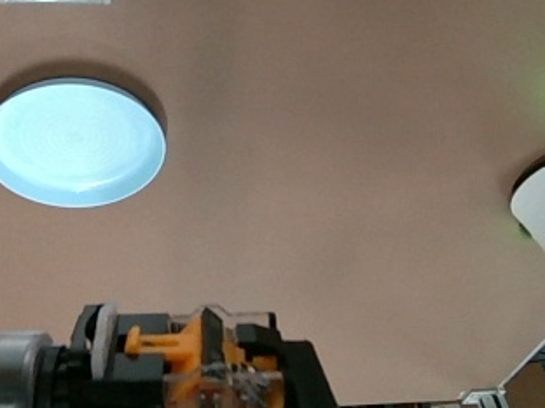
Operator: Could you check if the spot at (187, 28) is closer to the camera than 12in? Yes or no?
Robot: No
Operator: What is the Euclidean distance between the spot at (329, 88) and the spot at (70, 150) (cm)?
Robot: 27.3cm
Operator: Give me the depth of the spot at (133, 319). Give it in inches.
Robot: 6.0in
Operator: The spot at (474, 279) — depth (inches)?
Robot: 41.8in
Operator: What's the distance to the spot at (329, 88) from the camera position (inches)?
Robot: 27.1in
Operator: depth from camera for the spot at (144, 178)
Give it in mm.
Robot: 721mm
